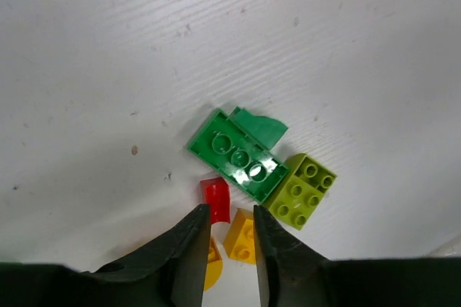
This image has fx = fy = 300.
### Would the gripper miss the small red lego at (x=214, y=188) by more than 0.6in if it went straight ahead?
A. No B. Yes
B

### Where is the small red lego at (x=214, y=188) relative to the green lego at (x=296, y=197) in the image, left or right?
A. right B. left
B

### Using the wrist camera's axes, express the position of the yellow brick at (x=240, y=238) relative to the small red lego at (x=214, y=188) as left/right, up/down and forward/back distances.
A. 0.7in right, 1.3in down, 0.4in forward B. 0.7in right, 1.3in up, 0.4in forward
A

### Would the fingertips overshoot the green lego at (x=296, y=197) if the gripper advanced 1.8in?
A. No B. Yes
B

